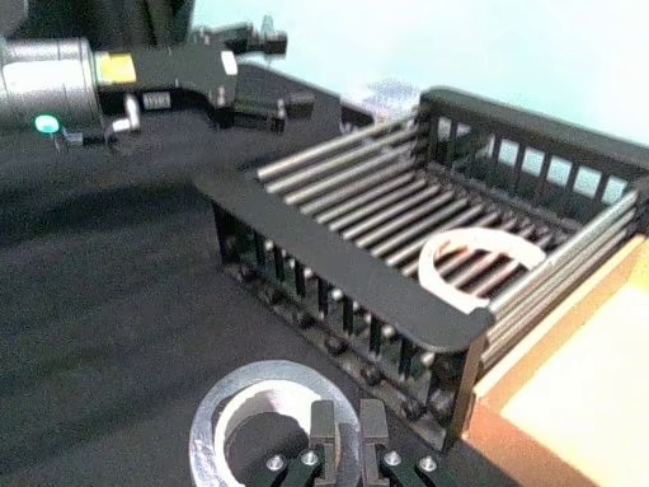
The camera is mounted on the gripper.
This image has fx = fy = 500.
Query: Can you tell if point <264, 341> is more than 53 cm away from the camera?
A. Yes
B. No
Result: B. No
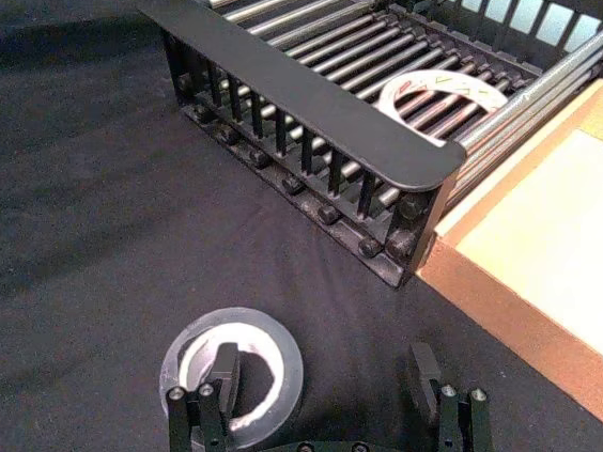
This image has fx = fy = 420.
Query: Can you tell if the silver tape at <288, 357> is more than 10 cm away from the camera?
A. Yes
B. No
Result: A. Yes
